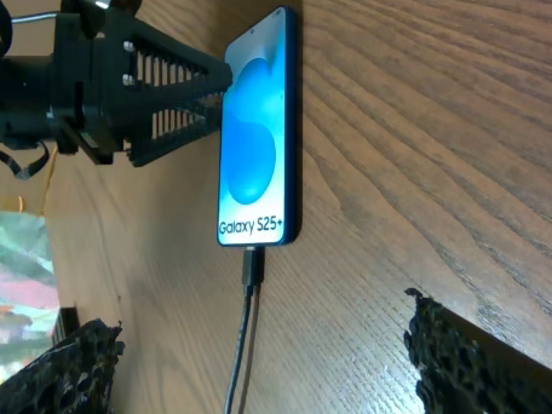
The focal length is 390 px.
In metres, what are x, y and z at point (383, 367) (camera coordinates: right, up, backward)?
(0.049, -0.073, -0.184)

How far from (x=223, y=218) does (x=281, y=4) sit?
15.4 cm

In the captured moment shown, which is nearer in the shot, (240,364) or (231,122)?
(240,364)

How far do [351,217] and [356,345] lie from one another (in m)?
0.06

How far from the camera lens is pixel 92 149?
9.51 inches

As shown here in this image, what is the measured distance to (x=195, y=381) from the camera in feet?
0.98

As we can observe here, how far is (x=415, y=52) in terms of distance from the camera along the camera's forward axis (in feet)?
0.62

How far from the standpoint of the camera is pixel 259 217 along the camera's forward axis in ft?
0.81

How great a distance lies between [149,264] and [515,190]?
1.055ft

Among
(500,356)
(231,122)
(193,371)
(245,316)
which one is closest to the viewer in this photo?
(500,356)

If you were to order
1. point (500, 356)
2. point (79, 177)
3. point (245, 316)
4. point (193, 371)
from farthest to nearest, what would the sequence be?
1. point (79, 177)
2. point (193, 371)
3. point (245, 316)
4. point (500, 356)

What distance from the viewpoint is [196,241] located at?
31.9 cm

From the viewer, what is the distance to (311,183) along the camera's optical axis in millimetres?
229

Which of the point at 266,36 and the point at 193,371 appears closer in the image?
the point at 266,36

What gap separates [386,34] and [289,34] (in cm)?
6.9

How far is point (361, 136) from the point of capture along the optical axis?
207mm

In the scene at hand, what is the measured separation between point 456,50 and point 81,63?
0.628 feet

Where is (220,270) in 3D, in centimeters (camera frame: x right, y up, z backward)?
(-4.1, -4.7, -28.9)

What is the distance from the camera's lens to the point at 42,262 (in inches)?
35.89

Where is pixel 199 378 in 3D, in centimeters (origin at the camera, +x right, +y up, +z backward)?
(-5.9, -13.0, -29.6)

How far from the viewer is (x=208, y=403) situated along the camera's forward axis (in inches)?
11.15

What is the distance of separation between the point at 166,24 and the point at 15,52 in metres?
0.41

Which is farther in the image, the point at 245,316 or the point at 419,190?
the point at 245,316
